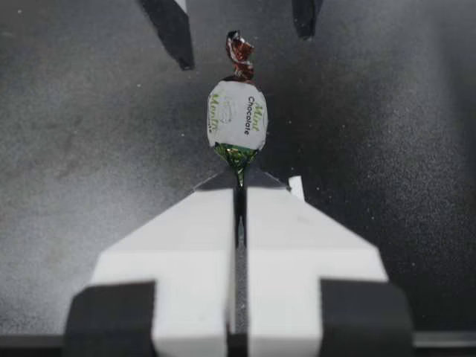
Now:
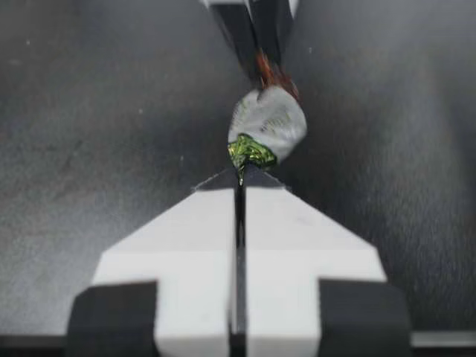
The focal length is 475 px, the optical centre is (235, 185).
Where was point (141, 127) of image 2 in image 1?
[140, 102]
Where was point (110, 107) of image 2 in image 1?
[107, 81]
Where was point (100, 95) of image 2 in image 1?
[96, 68]
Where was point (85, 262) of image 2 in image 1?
[92, 241]
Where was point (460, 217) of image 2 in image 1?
[458, 193]
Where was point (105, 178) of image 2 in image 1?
[106, 157]
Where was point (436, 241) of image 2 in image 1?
[435, 218]
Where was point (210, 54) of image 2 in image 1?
[207, 22]
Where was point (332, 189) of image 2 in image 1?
[333, 165]
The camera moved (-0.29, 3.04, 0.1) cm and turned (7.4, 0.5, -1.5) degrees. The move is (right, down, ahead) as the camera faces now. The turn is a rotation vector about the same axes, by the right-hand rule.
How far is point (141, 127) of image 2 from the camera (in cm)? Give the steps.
Same point in image 1: (140, 102)
Lens distortion: small
Without the rotation = (140, 102) rotated by (-7.4, -0.5, 1.5) degrees = (138, 162)
Parallax in y = 162 − 127 = 35 px
Pixels from centre = 162 − 185 = -23 px
Depth = (focal length × move down − pixels from centre × move ahead) / parallax = (475 × 3.04 − (-23) × 0.1) / 35 = (1444 − (-2.3)) / 35 = 1446.3 / 35 = 41.3 cm
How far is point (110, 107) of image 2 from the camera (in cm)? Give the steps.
Same point in image 1: (107, 81)
Lens distortion: small
Without the rotation = (107, 81) rotated by (-7.4, -0.5, 1.5) degrees = (107, 140)
Parallax in y = 140 − 107 = 33 px
Pixels from centre = 140 − 185 = -45 px
Depth = (focal length × move down − pixels from centre × move ahead) / parallax = (475 × 3.04 − (-45) × 0.1) / 33 = (1444 − (-4.5)) / 33 = 1448.5 / 33 = 43.9 cm
